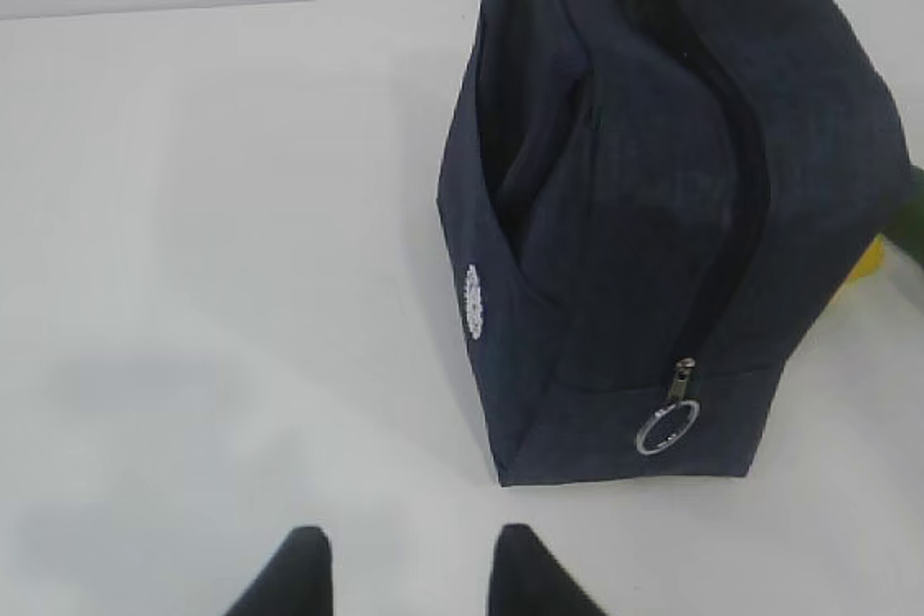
The sideways correction needed to align the end effector with the lunch bag at (627, 217) is 7.3 centimeters to the right.
In image space, the end effector points at the lunch bag at (627, 217) after moving up.
Counting only the direction the gripper points, the lunch bag at (627, 217) is ahead of the jaw tips by 16.7 centimeters.
